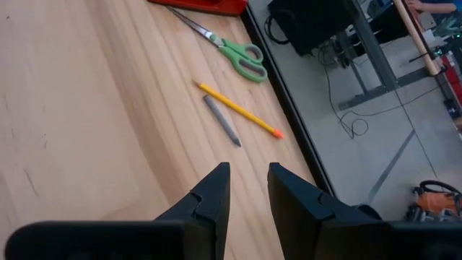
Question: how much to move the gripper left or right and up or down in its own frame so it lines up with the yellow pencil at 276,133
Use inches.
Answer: It's 2.7 in right and 3.4 in down in the gripper's frame.

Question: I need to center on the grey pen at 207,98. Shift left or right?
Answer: My answer: left.

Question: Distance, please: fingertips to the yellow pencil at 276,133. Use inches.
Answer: Close to 11.8 in.

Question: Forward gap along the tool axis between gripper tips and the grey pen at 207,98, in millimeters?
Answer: 233 mm along the approach axis.

